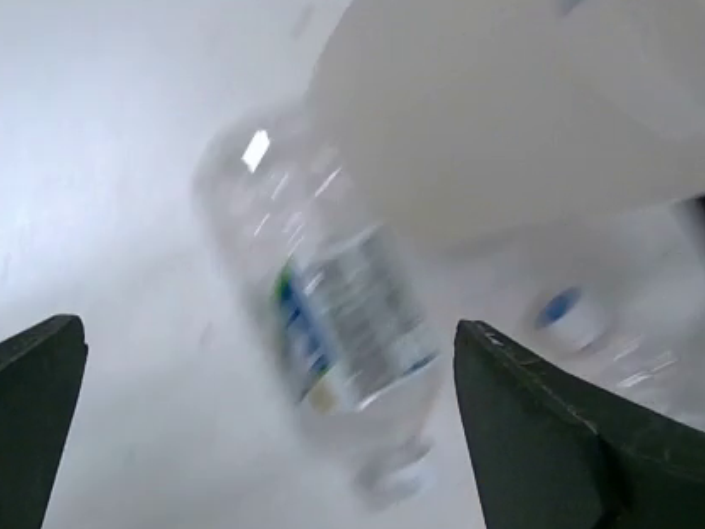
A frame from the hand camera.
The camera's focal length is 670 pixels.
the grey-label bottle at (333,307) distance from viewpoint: 0.307 m.
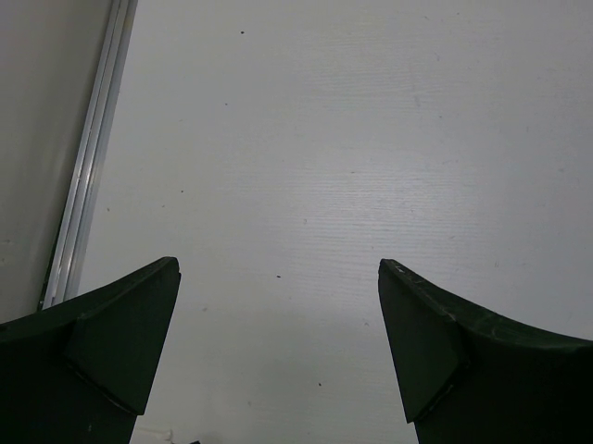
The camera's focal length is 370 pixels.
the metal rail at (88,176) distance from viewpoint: 0.471 m.
